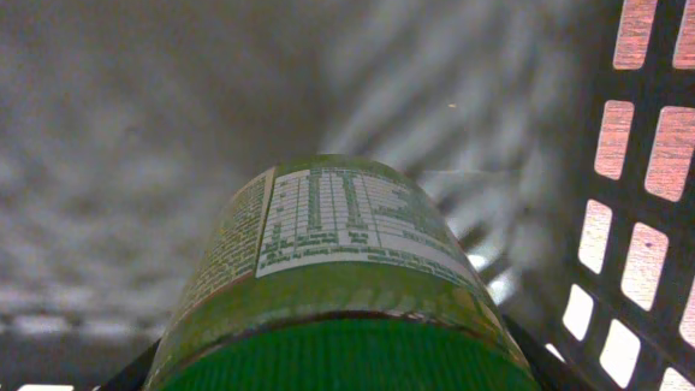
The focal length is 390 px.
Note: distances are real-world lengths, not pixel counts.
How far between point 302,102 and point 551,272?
4.96 inches

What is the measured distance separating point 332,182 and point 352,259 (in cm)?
2.6

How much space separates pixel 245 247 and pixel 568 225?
0.136 metres

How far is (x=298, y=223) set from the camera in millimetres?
72

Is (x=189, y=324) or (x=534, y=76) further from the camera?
(x=534, y=76)

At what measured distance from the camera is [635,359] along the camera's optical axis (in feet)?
0.405

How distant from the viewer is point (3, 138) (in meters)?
0.165

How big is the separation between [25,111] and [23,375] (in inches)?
5.59

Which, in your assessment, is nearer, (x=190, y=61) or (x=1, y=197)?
(x=190, y=61)

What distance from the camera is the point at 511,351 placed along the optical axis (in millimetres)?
61

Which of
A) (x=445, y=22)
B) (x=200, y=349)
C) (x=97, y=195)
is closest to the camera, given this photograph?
(x=200, y=349)

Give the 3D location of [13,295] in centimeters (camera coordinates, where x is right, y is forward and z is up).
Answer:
(-16.5, 19.1, -4.9)

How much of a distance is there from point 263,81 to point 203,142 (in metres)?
0.037

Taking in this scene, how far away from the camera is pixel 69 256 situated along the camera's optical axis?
0.182 m

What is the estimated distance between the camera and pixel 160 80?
154mm

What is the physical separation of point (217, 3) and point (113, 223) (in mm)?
107

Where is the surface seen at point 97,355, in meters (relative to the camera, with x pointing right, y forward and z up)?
(-0.129, 0.200, -0.083)

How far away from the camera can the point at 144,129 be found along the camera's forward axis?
0.529 ft

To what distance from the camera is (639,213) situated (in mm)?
121

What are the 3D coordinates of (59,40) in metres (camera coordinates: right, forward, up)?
(-0.113, 0.151, 0.061)

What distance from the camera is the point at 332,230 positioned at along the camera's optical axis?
0.069 m

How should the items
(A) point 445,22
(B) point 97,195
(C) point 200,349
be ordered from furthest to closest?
1. (B) point 97,195
2. (A) point 445,22
3. (C) point 200,349

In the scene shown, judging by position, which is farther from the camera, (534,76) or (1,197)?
(1,197)
